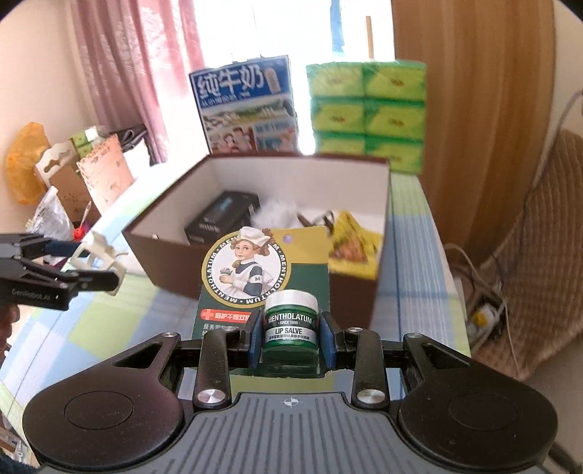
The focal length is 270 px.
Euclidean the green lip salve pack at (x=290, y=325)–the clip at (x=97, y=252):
222 millimetres.
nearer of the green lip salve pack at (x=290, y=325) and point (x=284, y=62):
The green lip salve pack at (x=290, y=325).
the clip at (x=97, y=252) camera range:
227 millimetres.
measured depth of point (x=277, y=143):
621 millimetres.
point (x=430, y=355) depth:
77 millimetres.
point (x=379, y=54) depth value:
711 millimetres.
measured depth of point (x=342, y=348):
96 millimetres.
